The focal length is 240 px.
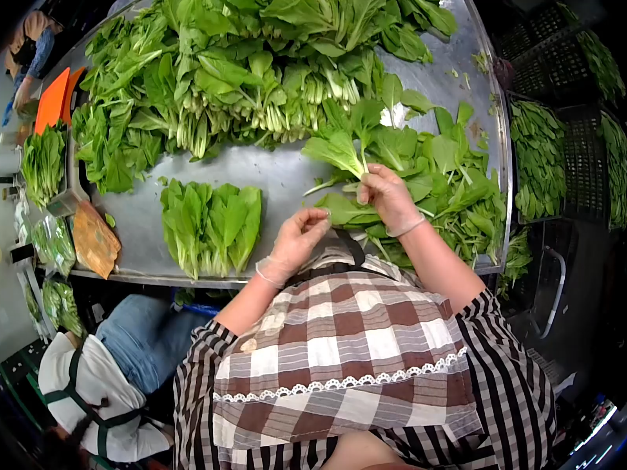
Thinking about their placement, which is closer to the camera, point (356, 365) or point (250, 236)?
point (356, 365)

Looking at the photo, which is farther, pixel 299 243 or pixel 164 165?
pixel 164 165

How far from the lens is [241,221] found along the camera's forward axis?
0.481 meters

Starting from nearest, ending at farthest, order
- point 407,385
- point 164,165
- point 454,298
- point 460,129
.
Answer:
point 407,385
point 454,298
point 460,129
point 164,165

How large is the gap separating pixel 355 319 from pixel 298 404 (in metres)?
0.105

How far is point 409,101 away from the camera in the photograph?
0.452m

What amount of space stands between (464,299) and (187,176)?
2.105ft

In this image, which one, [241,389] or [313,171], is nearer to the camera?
[241,389]

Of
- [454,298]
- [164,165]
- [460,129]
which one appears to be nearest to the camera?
[454,298]

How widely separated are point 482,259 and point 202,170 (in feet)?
2.439

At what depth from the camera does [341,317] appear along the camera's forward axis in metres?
0.241

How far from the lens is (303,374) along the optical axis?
191mm

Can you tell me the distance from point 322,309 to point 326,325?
31mm

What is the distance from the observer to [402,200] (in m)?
0.378

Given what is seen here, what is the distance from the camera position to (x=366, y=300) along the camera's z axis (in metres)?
0.252

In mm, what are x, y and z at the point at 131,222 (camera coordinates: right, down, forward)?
(-528, -38, 551)

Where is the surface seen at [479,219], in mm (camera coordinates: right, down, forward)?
(377, -36, 450)

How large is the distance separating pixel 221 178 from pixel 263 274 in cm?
28.1

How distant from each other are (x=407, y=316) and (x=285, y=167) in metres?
0.406

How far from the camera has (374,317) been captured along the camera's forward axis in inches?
9.02

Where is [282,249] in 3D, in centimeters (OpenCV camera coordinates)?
(-5.1, 2.3, 39.0)

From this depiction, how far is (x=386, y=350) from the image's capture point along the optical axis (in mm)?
197

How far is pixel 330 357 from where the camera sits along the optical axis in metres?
0.203
